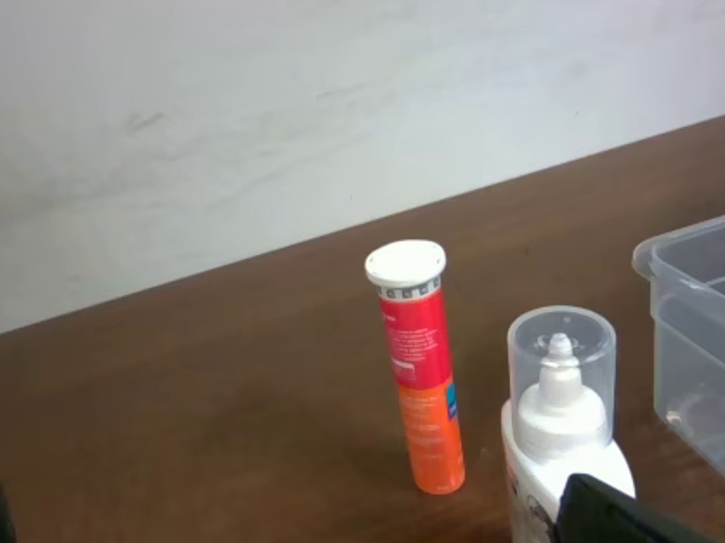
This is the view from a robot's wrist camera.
> Where's the white bottle at [559, 444] relative to the claw, left or right?
right
> In gripper-forward terms, how far away is the white bottle at [559, 444] from the tips? (Unit: inches)
2.8 in
